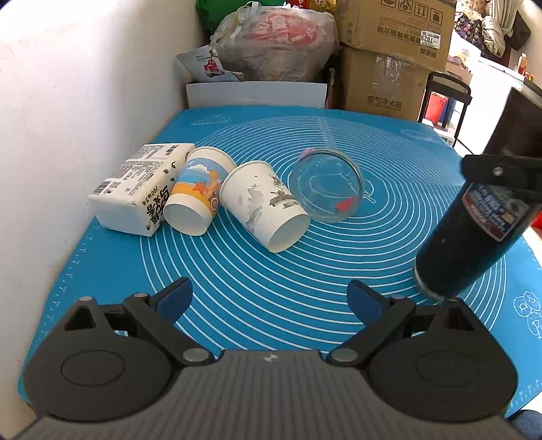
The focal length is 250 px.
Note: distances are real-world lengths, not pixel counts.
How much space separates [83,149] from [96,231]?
0.112 meters

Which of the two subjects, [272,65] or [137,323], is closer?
[137,323]

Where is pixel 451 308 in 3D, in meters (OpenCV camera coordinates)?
(0.069, 0.034, 0.075)

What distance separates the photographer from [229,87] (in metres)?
0.554

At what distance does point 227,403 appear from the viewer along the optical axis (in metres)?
0.043

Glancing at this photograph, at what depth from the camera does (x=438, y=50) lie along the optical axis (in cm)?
40.6

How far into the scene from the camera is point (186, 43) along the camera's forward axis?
1.768ft

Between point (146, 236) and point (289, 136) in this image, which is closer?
point (146, 236)

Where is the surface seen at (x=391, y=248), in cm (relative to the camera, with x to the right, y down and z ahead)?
(13.2, 3.0, 25.6)

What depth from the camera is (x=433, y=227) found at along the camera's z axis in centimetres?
28.1

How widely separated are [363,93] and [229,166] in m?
0.531

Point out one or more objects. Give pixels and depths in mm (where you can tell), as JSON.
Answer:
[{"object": "white carton", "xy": [135, 190], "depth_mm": 234}, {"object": "glass jar", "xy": [327, 184]}, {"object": "cup", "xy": [264, 203], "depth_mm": 227}, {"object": "blue mat", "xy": [271, 281], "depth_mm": 228}, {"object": "white wall", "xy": [67, 102]}]

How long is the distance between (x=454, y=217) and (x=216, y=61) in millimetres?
543

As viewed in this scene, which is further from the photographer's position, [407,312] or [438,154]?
[438,154]

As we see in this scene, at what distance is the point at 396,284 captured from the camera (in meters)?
0.223

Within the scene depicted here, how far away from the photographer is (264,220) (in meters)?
0.224

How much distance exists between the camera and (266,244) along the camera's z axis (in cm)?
22.9
